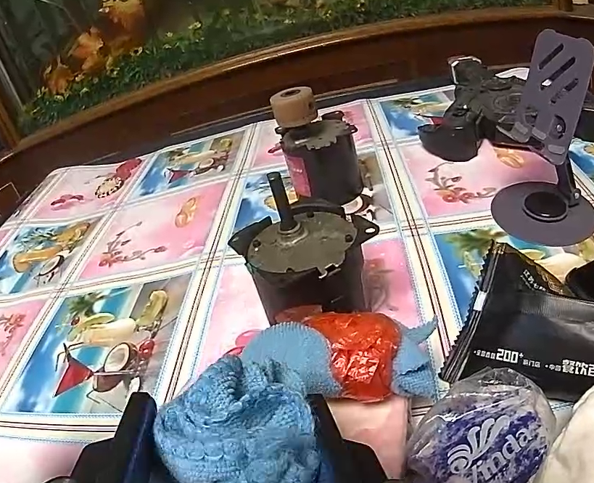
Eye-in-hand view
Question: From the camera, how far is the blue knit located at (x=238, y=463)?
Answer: 9.5 cm

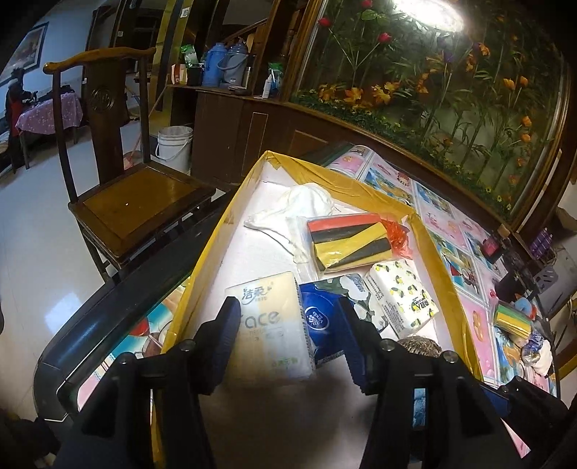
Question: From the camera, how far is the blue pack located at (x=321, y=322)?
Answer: 13.7 cm

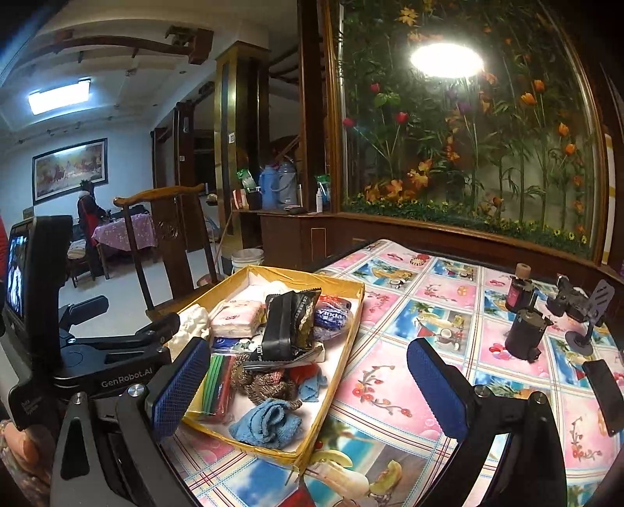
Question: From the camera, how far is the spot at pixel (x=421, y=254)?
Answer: 67.8 cm

